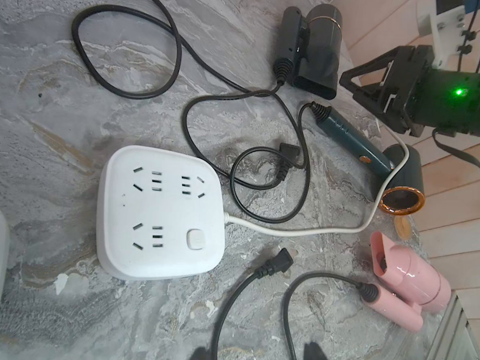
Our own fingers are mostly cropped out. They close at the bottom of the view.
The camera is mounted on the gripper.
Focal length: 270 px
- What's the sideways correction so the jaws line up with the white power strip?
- 7.3 cm left
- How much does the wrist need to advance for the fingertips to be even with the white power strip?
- around 12.3 cm
